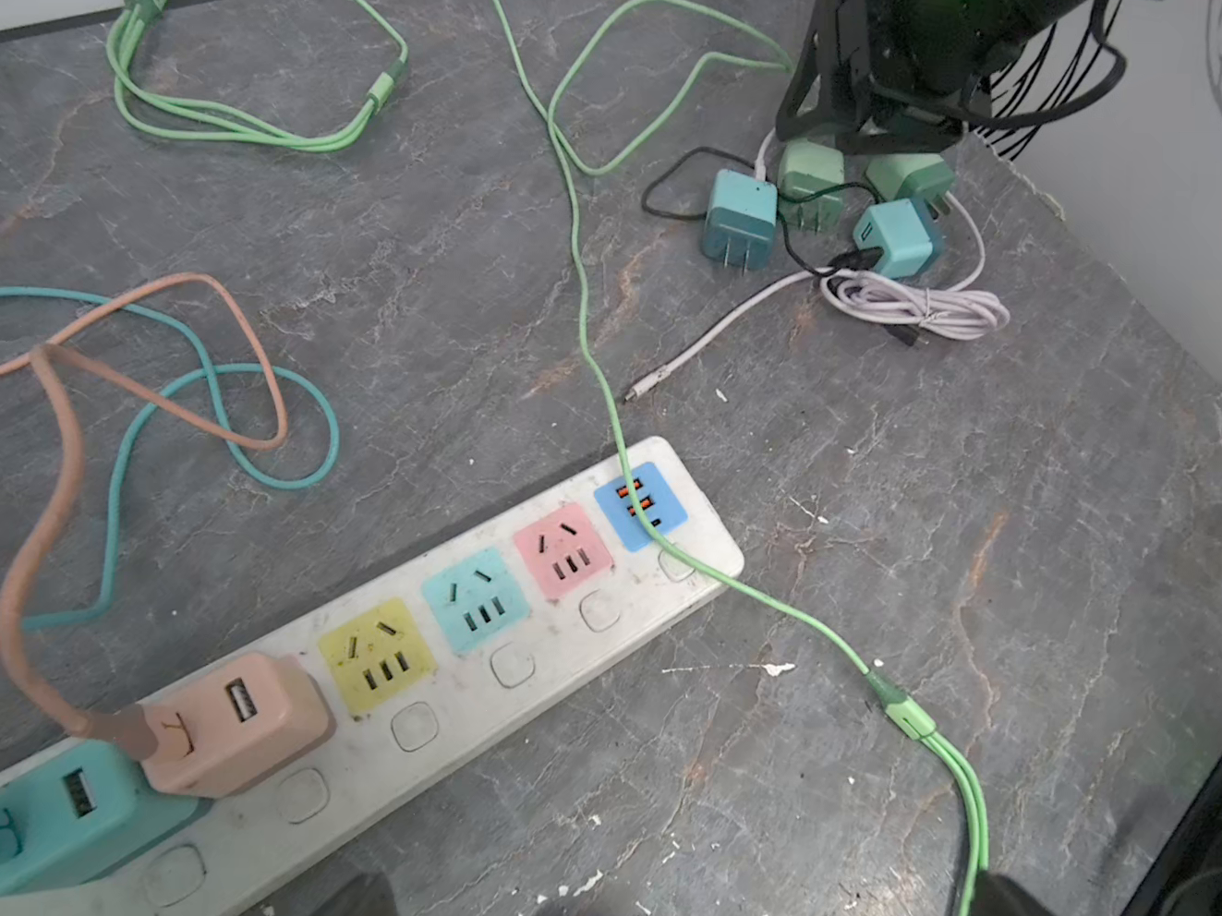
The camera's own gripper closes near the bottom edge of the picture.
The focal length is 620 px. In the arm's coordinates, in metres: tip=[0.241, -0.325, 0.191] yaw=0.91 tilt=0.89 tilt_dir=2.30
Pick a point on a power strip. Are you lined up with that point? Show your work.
Power strip: pixel (339, 809)
Spot straight below the gripper: (583, 858)
Error right in the image ≈ -0.091 m
Error up in the image ≈ 0.018 m
Image right, in the arm's axes = (cos(yaw), sin(yaw)) = (cos(0.91), sin(0.91)) = (0.614, 0.790)
Image up, in the arm's axes = (-sin(yaw), cos(yaw)) = (-0.790, 0.614)
Move = error right × image right + error up × image up = -0.091 × (0.614, 0.790) + 0.018 × (-0.790, 0.614) = (-0.070, -0.061) m
New position = tip + move = (0.241, -0.325) + (-0.070, -0.061) = (0.171, -0.386) m
Distance to move = √((-0.070)² + (-0.061)²) = 0.093 m
Lined up (within 0.02 m)? 0.093 ≥ 0.02, so no
